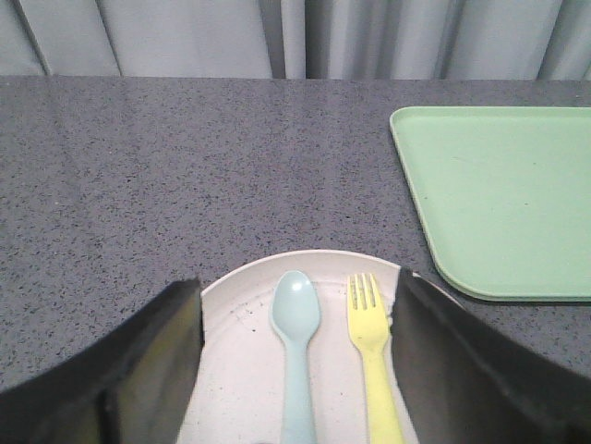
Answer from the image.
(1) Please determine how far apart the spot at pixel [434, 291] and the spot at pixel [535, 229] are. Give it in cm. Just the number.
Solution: 31.2
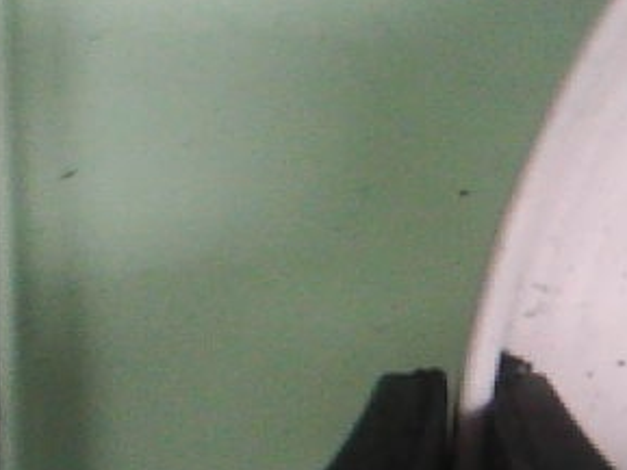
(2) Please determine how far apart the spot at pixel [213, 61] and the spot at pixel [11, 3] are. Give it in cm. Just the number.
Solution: 4.0
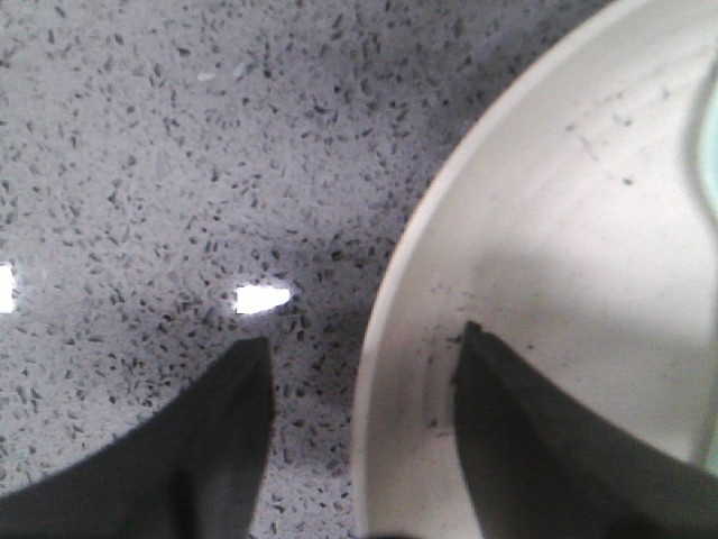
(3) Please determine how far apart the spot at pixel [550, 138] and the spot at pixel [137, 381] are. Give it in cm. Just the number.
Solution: 11.4
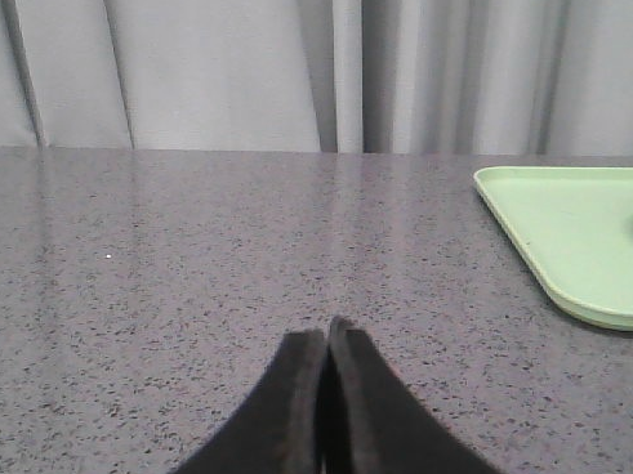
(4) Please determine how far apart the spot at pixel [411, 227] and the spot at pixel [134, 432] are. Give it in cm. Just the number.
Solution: 26.0
